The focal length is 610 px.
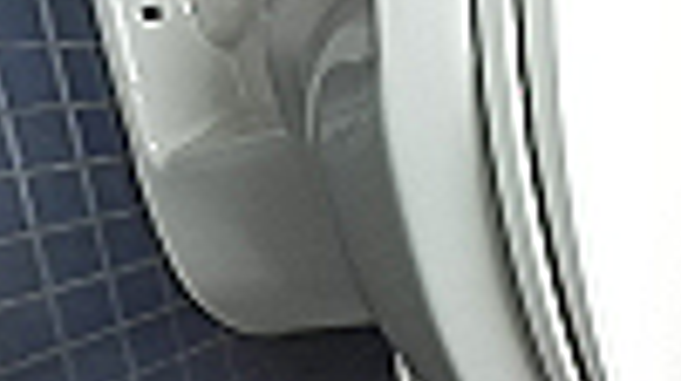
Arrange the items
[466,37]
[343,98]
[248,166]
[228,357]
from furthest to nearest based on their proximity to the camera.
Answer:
[228,357] → [248,166] → [343,98] → [466,37]

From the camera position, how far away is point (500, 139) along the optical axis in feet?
0.895

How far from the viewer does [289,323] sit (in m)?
0.645

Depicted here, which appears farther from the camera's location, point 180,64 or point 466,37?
point 180,64

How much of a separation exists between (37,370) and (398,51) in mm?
455

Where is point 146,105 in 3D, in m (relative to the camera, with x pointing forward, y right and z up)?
(0.630, -0.185, 0.081)

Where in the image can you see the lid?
(643, 159)

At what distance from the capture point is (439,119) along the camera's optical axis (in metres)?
0.290

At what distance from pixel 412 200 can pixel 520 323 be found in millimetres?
85

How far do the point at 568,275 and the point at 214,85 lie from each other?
475 mm

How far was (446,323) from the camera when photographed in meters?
0.317

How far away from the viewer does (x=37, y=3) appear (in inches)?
23.43

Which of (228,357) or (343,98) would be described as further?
(228,357)

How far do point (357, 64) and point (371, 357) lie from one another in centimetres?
61.8

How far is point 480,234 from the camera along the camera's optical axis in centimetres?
29.4

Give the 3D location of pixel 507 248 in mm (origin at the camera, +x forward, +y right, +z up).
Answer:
(290, 81, -28)

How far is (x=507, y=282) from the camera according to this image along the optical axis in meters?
0.296

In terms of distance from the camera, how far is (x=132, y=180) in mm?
645

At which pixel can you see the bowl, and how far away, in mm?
(418, 261), 312 mm
